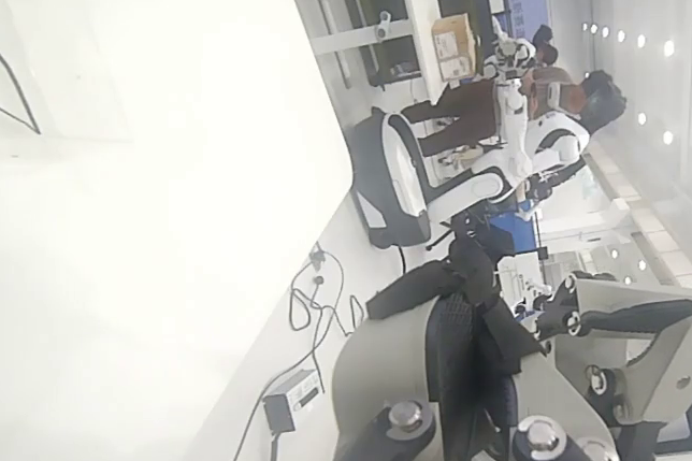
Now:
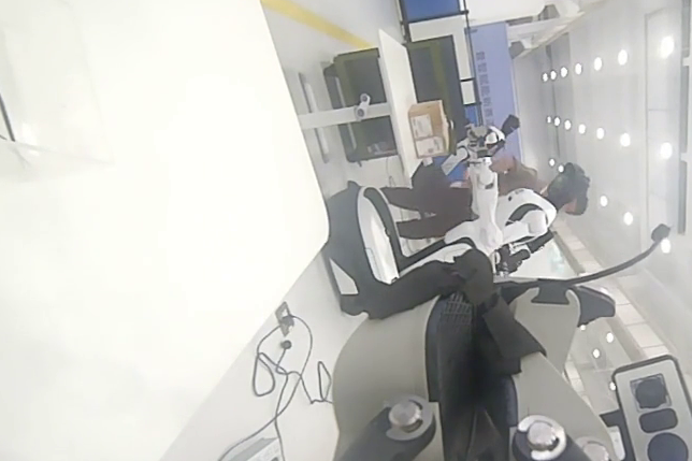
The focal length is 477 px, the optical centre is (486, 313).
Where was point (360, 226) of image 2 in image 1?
[386, 158]
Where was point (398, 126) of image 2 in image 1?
[421, 46]
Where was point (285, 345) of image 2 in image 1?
[317, 280]
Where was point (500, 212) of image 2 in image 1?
[529, 139]
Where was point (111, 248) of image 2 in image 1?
[140, 221]
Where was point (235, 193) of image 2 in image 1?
[256, 148]
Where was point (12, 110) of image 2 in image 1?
[26, 86]
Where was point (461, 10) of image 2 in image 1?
out of view
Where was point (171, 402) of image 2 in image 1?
[212, 364]
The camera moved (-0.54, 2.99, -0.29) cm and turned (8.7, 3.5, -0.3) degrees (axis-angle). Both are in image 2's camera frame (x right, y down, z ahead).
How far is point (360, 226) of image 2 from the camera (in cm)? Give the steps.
Match in image 1: (386, 158)
Lens distortion: small
Without the rotation = (386, 158) rotated by (-8.7, -3.5, 0.3) degrees = (360, 233)
Parallax in y = 233 − 226 = 7 px, too small to triangulate
Estimated depth ≈ 246.6 cm
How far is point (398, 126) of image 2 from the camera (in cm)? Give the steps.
Match in image 1: (421, 46)
Lens distortion: small
Without the rotation = (421, 46) rotated by (-8.7, -3.5, 0.3) degrees = (398, 132)
Parallax in y = 132 − 126 = 6 px, too small to triangulate
Estimated depth ≈ 209.8 cm
